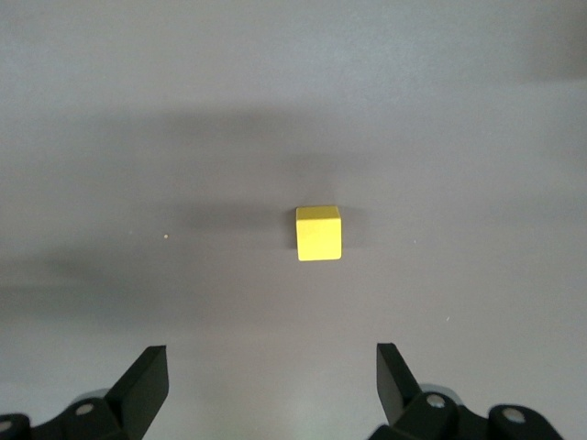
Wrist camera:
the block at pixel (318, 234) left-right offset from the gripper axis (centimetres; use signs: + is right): +3.8
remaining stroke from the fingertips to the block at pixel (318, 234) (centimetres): 23.6
